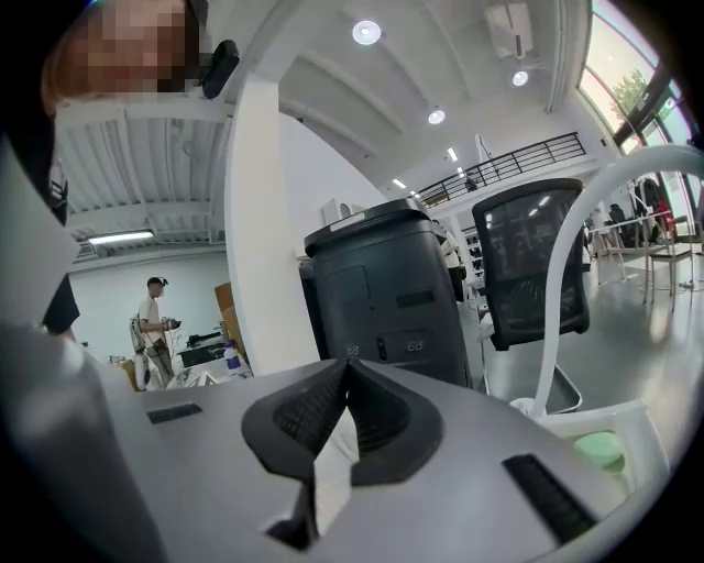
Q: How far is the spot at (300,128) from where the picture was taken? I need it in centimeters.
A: 207.0
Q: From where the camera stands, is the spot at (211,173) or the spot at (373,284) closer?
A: spot at (373,284)
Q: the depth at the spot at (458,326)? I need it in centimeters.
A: 51.0
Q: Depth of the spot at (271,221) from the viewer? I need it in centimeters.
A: 60.3
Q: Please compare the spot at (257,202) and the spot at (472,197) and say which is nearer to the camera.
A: spot at (257,202)
